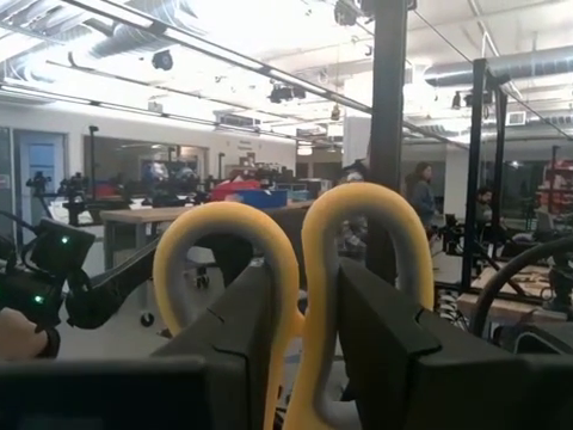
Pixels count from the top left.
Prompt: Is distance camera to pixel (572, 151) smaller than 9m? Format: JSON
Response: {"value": true}

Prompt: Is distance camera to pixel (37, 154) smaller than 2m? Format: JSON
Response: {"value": false}

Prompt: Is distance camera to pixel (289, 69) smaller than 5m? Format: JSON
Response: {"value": true}

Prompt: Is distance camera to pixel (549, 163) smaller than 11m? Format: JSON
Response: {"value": true}

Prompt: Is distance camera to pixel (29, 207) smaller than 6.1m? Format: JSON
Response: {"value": true}

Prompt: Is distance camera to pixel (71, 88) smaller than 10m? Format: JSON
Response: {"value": true}

